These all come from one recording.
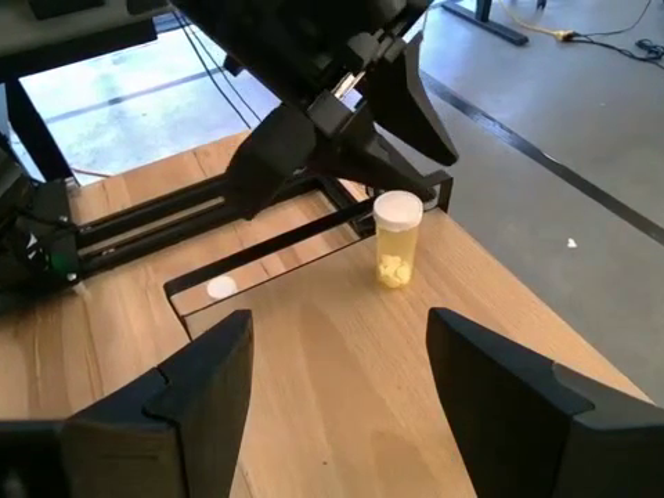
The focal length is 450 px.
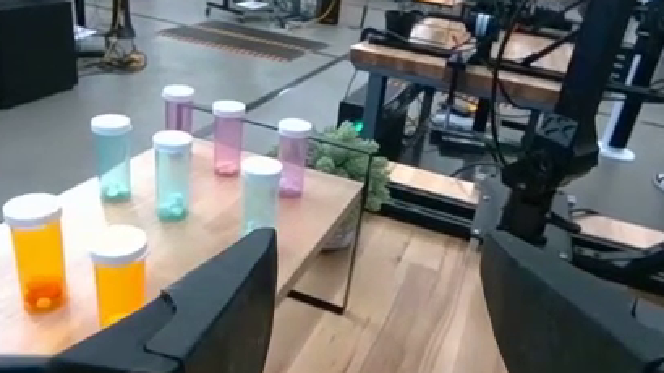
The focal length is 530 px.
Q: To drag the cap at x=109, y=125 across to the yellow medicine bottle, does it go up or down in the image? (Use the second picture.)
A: down
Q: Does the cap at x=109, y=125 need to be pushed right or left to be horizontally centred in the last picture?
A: right
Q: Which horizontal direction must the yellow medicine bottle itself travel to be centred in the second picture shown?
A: right
